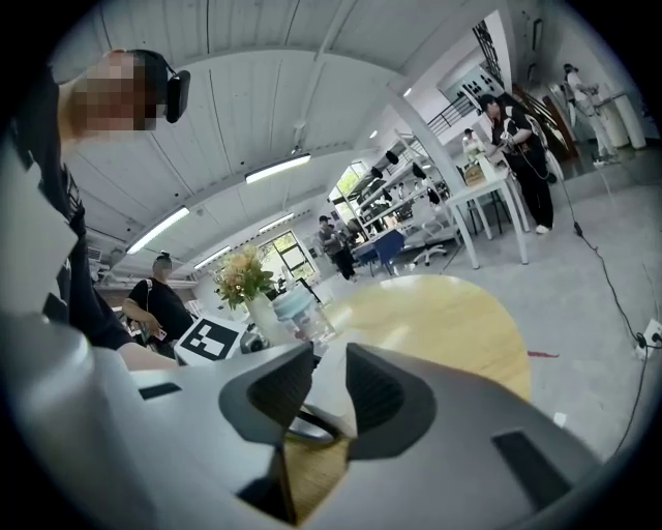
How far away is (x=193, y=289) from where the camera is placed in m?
3.908

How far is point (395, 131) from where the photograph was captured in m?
1.753

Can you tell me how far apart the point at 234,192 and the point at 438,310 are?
3.443 meters

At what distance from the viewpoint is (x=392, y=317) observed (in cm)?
30.6

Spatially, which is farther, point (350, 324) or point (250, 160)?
point (250, 160)

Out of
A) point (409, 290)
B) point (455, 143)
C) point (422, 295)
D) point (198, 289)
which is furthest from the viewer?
point (455, 143)

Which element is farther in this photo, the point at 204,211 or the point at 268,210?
the point at 268,210

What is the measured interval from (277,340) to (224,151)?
2568 mm

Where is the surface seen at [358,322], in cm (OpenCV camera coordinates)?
(5.8, 13.8, 36.2)

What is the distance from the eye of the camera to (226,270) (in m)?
0.307

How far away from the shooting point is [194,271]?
3914mm

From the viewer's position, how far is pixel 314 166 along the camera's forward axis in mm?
3267

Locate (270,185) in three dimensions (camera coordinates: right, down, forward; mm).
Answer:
(-1414, -1763, 3057)

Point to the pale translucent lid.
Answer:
(323, 388)

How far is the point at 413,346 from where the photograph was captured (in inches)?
8.07

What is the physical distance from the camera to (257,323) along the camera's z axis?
0.375 m

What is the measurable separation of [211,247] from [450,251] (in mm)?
5135

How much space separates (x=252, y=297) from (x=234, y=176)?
2797 millimetres
